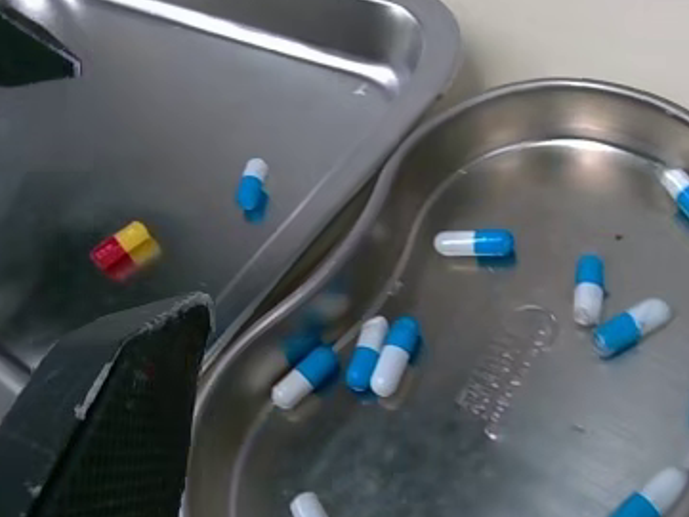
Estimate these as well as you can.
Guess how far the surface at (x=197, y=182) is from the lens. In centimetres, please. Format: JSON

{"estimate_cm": 26.9}

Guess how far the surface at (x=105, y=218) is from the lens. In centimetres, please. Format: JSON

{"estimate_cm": 27.0}

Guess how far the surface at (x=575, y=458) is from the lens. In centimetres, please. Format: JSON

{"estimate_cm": 17.0}

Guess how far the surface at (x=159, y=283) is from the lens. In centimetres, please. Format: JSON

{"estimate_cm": 24.4}

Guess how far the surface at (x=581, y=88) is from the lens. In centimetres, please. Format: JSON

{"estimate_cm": 21.8}

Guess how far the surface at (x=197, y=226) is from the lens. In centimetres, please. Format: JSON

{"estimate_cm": 25.5}

